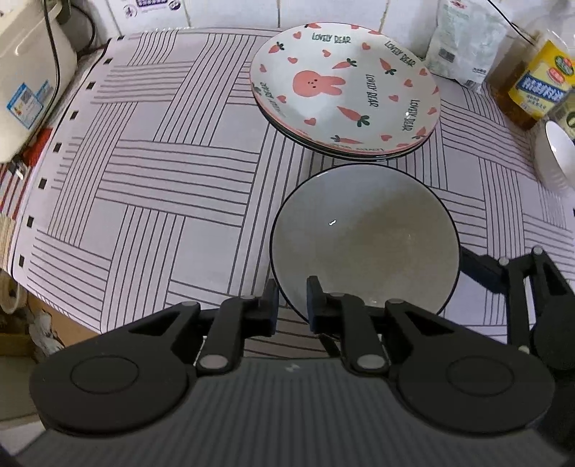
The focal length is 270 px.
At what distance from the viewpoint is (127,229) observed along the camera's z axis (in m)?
0.24

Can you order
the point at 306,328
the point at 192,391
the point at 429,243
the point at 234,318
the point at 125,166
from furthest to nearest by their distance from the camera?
the point at 125,166 > the point at 306,328 > the point at 429,243 > the point at 234,318 > the point at 192,391

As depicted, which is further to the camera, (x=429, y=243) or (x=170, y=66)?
(x=170, y=66)

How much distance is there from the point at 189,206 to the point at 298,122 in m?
0.13

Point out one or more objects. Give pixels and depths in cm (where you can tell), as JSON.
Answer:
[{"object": "oil bottle", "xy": [532, 83]}, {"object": "grey bowl", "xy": [363, 237], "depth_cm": 17.7}, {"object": "white bag", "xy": [464, 40], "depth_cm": 23.5}, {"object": "white bowl", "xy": [557, 158]}, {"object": "striped cloth", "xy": [144, 180], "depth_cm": 26.1}]

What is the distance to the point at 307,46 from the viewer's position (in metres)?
0.28

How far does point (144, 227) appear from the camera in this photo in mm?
246

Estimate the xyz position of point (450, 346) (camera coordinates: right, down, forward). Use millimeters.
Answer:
(46, 35, 60)

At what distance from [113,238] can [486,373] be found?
31.0cm

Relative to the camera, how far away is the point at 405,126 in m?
0.25

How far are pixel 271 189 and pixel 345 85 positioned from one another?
146 mm

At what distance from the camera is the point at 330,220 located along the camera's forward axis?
0.17 metres

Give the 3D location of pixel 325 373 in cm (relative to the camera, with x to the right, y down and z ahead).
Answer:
(0.9, 3.7, 5.7)

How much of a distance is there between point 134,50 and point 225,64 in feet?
0.63

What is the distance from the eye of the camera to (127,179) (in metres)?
0.26

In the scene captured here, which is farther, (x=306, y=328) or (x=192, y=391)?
(x=306, y=328)

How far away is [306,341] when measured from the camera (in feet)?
0.72

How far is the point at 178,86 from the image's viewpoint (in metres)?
0.30
